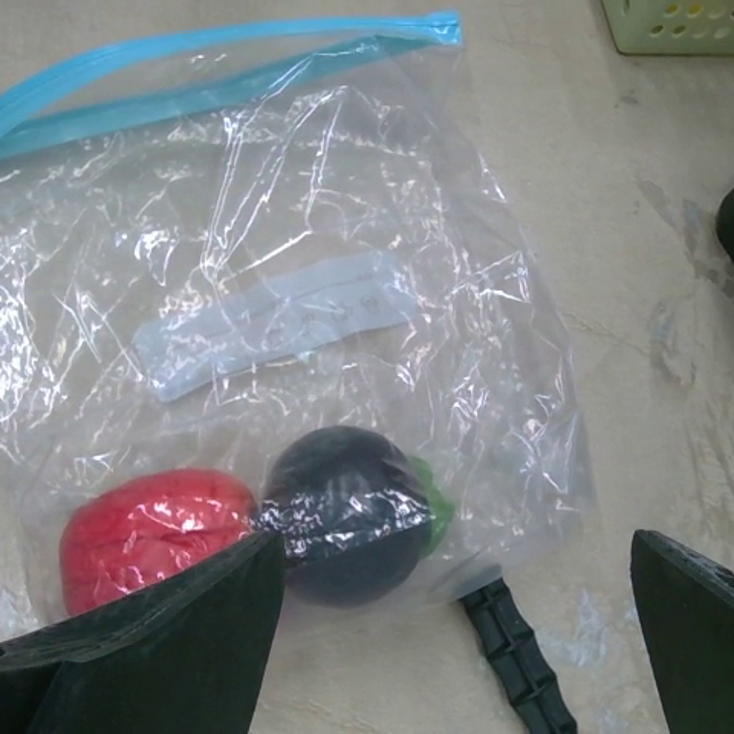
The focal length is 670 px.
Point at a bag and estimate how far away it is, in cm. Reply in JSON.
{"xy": [246, 329], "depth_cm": 29.4}
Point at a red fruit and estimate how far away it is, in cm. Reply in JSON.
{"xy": [173, 516], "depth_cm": 21.7}
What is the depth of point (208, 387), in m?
0.283
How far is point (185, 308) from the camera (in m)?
0.290
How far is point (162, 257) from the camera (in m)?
0.294
